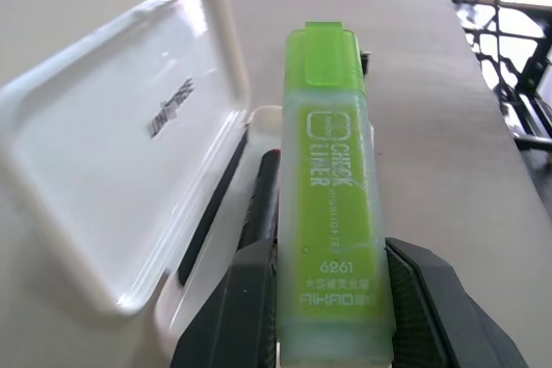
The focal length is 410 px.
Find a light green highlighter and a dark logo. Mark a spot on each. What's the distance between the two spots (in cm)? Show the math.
Light green highlighter: at (335, 314), depth: about 8.1 cm
Dark logo: at (168, 108), depth: about 19.0 cm
Difference across the image: about 9.9 cm
Depth difference = 19.0 - 8.1 = 10.9 cm
Total distance = sqrt(difference across the image^2 + depth difference^2) = sqrt(9.9^2 + 10.9^2) = 14.7 cm
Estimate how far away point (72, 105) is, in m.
0.133
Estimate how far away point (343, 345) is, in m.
0.079
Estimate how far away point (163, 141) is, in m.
0.187
